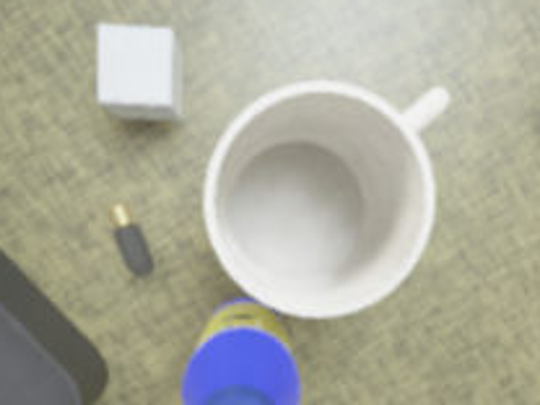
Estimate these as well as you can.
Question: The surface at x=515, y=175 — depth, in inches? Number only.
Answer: 12.1

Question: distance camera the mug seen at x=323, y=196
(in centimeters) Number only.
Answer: 30.0

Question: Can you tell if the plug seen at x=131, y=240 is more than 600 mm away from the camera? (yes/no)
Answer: No

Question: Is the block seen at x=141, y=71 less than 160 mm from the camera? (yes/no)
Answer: No

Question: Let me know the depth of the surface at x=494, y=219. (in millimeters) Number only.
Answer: 306

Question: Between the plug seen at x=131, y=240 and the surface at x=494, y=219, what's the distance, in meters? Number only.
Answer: 0.224

